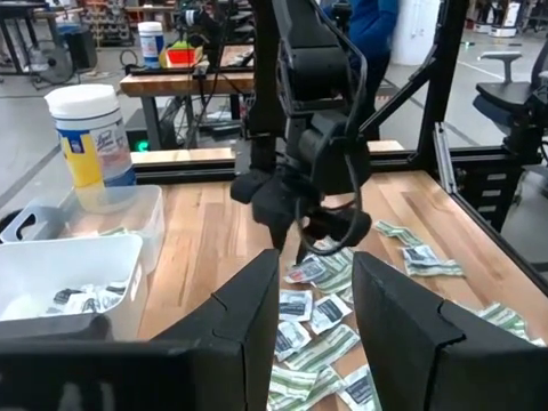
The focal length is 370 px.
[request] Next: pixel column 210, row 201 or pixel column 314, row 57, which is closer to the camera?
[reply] That would be pixel column 314, row 57.
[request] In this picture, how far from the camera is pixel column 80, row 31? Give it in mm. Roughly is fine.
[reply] It's about 4948 mm away.
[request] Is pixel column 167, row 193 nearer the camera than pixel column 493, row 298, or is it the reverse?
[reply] Pixel column 493, row 298 is the nearer one.
